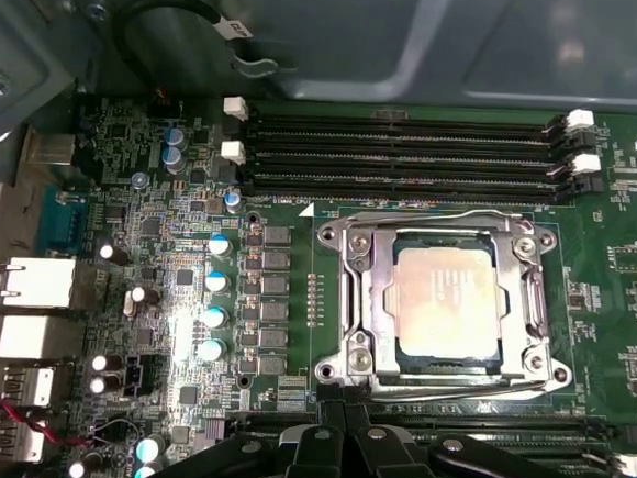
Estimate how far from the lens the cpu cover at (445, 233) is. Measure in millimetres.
About 183 millimetres.
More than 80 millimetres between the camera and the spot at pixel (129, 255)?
Yes.
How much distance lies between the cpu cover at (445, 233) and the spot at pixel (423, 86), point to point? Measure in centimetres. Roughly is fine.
About 7 centimetres.
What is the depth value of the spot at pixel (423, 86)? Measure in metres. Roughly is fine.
About 0.19 metres.
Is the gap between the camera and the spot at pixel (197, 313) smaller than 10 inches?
Yes.
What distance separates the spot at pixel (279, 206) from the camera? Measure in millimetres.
About 187 millimetres.
